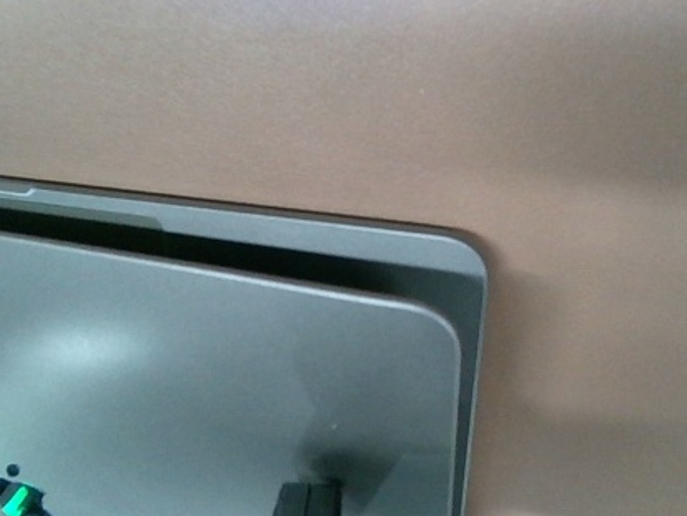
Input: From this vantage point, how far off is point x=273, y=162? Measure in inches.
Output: Maybe 6.4 in.
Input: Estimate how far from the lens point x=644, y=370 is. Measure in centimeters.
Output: About 15.1 cm.
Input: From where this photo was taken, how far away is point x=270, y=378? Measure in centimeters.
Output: 16.1 cm from the camera.
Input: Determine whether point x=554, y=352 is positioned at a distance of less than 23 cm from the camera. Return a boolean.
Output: True
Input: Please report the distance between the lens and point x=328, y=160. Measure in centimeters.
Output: Somewhere near 15.7 cm.
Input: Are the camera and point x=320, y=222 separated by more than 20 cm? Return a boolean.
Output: False
